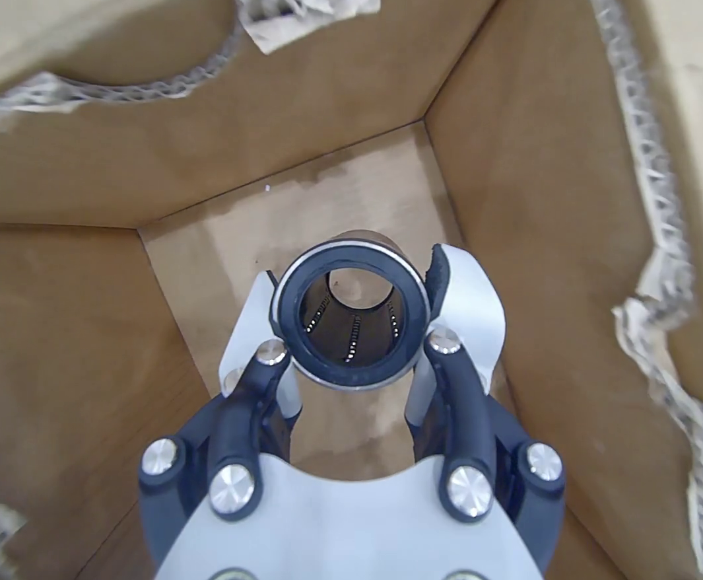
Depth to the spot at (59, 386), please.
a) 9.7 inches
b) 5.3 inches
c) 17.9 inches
b
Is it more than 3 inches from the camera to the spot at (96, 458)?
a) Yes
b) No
a
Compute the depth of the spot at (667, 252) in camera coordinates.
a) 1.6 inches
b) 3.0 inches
b
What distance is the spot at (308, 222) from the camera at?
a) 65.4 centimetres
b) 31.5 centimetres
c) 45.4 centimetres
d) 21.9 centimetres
d
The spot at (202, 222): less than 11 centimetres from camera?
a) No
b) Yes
a
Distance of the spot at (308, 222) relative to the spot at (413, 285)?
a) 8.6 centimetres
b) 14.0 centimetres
b
